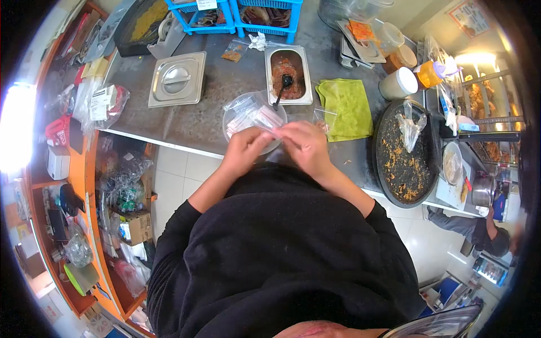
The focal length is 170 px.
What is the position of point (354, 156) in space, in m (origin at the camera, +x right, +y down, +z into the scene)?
(0.282, -0.037, 0.505)

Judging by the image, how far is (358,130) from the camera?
1.591ft

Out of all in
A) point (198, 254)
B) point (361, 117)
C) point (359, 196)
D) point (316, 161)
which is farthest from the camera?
point (361, 117)

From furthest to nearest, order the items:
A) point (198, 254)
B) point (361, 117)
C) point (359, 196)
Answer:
1. point (361, 117)
2. point (359, 196)
3. point (198, 254)

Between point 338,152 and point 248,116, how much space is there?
29.5 cm

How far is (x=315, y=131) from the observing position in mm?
313

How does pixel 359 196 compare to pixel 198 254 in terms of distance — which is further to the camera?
pixel 359 196

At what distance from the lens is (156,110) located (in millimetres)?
499

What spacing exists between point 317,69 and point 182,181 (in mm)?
1335

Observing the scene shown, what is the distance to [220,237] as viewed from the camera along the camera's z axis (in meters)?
0.199

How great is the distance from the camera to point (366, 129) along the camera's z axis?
1.576ft

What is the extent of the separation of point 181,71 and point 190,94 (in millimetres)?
87

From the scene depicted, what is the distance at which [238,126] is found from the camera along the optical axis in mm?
480

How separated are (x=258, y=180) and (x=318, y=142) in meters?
0.135

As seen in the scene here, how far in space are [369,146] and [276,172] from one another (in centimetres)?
35.6

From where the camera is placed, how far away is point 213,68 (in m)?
0.484

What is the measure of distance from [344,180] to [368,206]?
8.0 centimetres

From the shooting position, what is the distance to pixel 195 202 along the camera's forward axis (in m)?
0.333

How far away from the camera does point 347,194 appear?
0.325 metres

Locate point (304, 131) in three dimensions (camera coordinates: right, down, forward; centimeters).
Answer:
(6.9, -6.5, 30.6)

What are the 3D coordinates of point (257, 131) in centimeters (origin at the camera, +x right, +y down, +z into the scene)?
(-1.8, -7.2, 33.8)

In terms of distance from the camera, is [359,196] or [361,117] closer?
[359,196]
